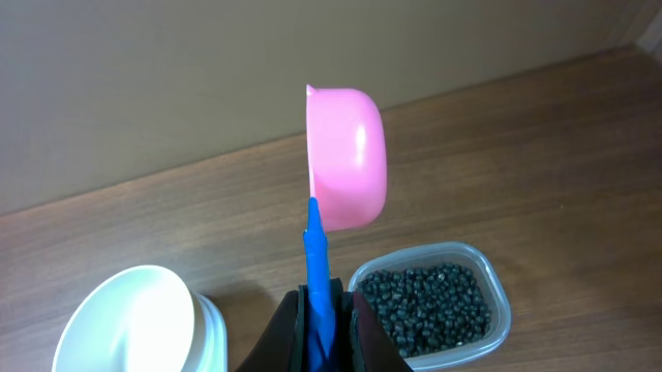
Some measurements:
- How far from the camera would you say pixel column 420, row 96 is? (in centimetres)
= 59.2
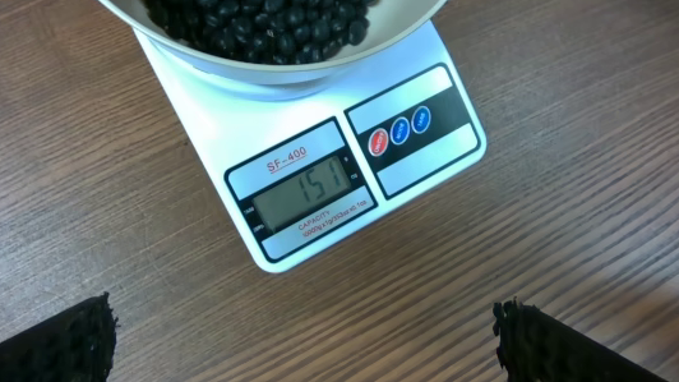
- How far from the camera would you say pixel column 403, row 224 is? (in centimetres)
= 25.4
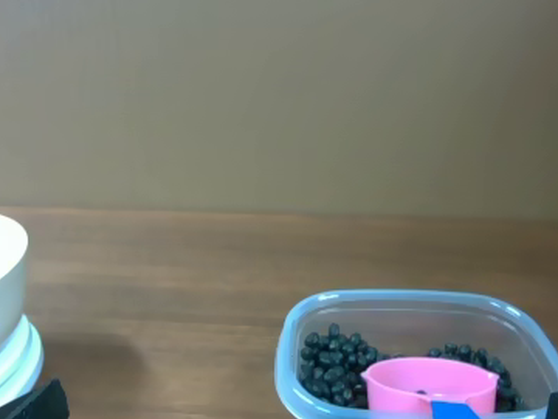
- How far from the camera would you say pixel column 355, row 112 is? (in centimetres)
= 58.2
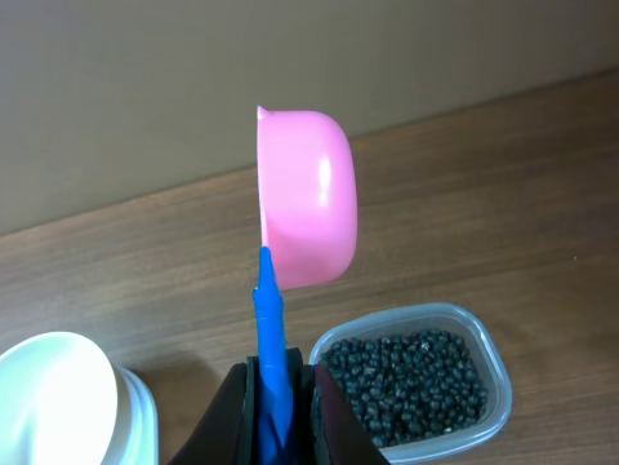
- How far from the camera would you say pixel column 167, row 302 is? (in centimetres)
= 51.0
